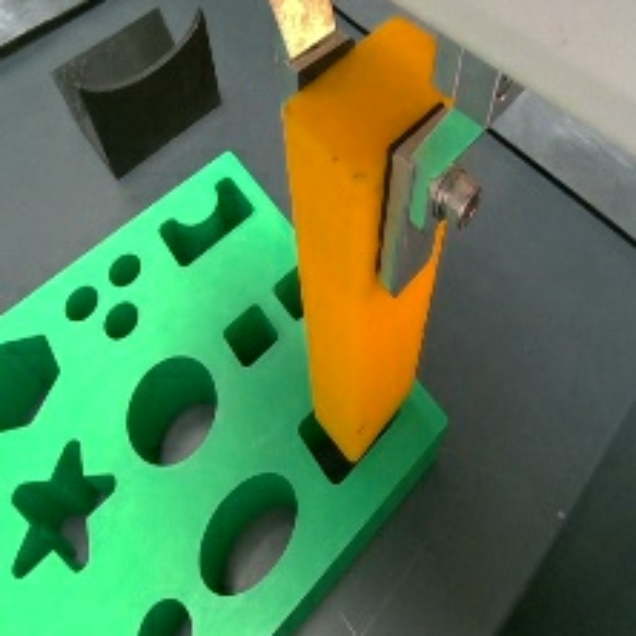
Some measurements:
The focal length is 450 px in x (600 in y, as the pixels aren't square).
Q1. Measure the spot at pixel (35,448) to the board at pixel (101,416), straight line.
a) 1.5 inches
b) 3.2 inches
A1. a

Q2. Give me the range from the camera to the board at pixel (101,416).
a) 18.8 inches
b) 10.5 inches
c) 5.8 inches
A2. b

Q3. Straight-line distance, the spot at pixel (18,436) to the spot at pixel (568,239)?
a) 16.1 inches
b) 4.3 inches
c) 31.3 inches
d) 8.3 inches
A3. a

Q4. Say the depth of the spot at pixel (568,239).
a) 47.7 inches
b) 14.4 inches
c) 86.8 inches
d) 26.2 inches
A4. b

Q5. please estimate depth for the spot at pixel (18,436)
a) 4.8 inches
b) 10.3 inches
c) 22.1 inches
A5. b

